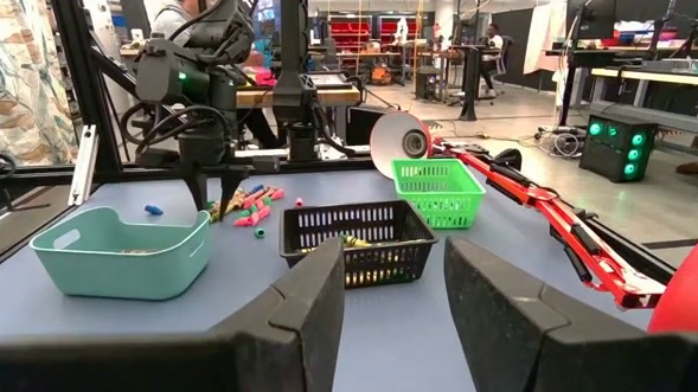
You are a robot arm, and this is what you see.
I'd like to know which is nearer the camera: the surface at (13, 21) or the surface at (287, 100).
the surface at (287, 100)
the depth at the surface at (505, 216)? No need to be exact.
approximately 55 cm
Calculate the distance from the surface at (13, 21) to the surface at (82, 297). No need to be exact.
approximately 344 cm
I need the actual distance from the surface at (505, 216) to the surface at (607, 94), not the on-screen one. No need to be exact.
approximately 378 cm
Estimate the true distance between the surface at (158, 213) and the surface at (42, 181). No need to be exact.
approximately 33 cm
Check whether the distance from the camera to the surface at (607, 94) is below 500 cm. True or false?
true
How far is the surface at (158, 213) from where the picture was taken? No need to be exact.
approximately 58 cm
